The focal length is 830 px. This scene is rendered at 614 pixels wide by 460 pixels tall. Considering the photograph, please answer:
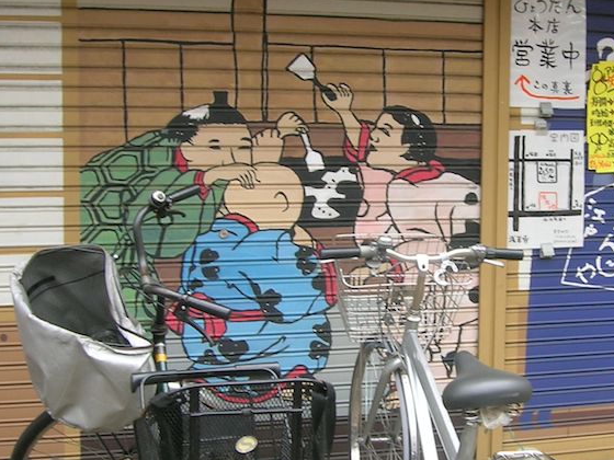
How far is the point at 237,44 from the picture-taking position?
4.20m

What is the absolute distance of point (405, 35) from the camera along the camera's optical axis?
4331mm

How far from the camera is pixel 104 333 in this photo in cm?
324

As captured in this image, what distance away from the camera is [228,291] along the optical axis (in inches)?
167

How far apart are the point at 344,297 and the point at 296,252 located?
36.7 inches

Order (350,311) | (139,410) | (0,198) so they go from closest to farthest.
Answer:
(139,410), (350,311), (0,198)

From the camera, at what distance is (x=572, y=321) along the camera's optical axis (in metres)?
4.55

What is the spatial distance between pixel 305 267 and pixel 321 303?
21cm

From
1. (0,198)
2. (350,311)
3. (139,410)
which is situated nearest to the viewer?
(139,410)

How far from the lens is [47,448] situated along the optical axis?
4005mm

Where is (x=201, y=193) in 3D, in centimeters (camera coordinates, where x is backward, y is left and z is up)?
(-416, 51, 18)

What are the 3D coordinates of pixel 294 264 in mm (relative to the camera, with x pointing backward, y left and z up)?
(-4270, 60, -176)

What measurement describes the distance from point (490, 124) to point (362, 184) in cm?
76

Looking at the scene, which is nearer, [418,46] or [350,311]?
[350,311]

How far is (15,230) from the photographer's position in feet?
13.5

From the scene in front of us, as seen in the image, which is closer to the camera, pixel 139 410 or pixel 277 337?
pixel 139 410

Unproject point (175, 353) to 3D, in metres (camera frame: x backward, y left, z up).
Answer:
(-4.23, 0.64, -0.61)

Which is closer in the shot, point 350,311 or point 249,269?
point 350,311

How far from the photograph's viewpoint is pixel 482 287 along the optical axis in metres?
4.40

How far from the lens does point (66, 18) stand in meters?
4.11

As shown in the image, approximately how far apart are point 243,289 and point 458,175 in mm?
1272

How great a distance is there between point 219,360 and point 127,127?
48.5 inches

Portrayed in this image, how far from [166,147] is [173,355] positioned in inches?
40.4
